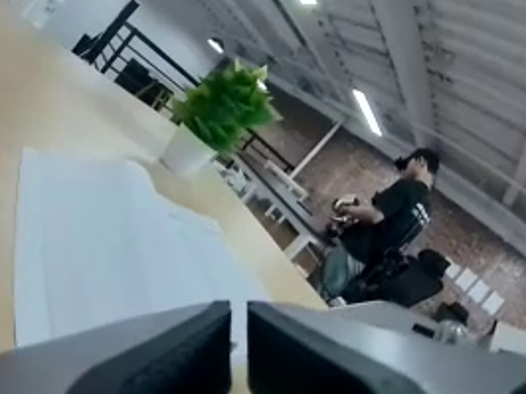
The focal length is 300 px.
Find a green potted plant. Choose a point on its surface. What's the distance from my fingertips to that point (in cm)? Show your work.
Where the fingertips would meet: at (264, 292), depth ≈ 11.0 cm
Green potted plant: at (230, 101), depth ≈ 59.5 cm
Ahead = object depth − fingertip depth = 59.5 − 11.0 = 48.5 cm
Right of the fingertips ≈ -3.4 cm
Down from the fingertips ≈ -16.0 cm
Distance = √(ahead² + right² + down²) = √(48.5² + (-3.4)² + (-16.0)²) = 51.2 cm
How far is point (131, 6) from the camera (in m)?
3.829
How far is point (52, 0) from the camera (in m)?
1.612
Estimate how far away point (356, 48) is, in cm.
389.7
